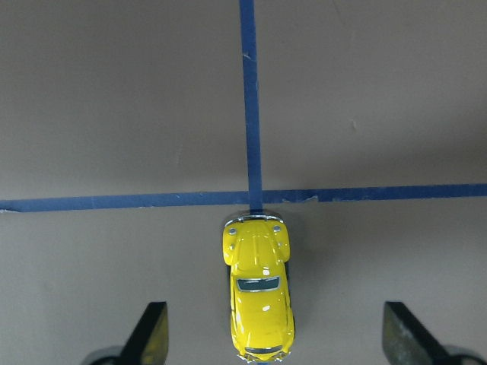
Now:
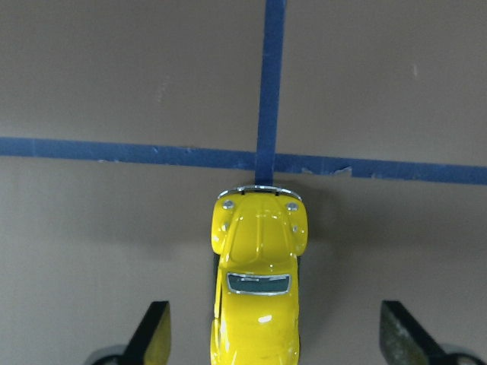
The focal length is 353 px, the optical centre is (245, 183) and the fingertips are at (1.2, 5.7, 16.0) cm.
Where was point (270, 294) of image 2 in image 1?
[267, 290]
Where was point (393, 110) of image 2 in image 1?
[342, 153]
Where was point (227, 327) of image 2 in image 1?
[240, 316]
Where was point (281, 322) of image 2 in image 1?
[277, 309]
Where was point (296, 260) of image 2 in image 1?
[283, 265]
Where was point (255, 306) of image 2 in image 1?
[257, 299]
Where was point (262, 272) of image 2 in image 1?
[260, 276]
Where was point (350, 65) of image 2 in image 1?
[307, 125]
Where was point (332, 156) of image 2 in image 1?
[303, 188]
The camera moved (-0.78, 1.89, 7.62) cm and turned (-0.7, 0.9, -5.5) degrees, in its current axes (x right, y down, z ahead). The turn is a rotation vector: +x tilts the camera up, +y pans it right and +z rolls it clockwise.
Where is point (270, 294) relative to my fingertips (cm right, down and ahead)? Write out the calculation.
In image 1: (267, 290)
Lens distortion: small
With the camera's turn undone = (267, 290) rotated by (0.7, -0.9, 5.5) degrees = (251, 287)
Parallax in x = 251 - 270 = -19 px
Pixels from centre = 251 - 245 = 6 px
Depth = (focal length * move right - pixels from centre * move ahead) / parallax = (353 * (-0.78) - 6 * 7.62) / (-19) = (-275.34 - 45.72) / (-19) = -321.06 / (-19) = 16.9 cm
Right of the camera = (x - centre x) * depth / focal length = (270 - 245) * 16.9 / 353 = 1.2 cm
Down from the camera = (y - centre y) * depth / focal length = (294 - 183) * 16.9 / 353 = 5.3 cm
Offset = (right, down, depth) - fingertips = (1.2, 5.3, 16.9) - (1.2, 5.7, 16.0) = (0.0, -0.4, 0.9) cm
Between the fingers? maybe
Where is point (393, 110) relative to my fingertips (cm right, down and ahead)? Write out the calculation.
In image 1: (342, 153)
Lens distortion: small
With the camera's turn undone = (342, 153) rotated by (0.7, -0.9, 5.5) degrees = (339, 158)
Parallax in x = 339 - 393 = -54 px
Pixels from centre = 339 - 245 = 94 px
Depth = (focal length * move right - pixels from centre * move ahead) / parallax = (353 * (-0.78) - 94 * 7.62) / (-54) = (-275.34 - 716.28) / (-54) = -991.62 / (-54) = 18.4 cm
Right of the camera = (x - centre x) * depth / focal length = (393 - 245) * 18.4 / 353 = 7.7 cm
Down from the camera = (y - centre y) * depth / focal length = (110 - 183) * 18.4 / 353 = -3.8 cm
Offset = (right, down, depth) - fingertips = (7.7, -3.8, 18.4) - (1.2, 5.7, 16.0) = (6.5, -9.5, 2.4) cm
Between the fingers? no
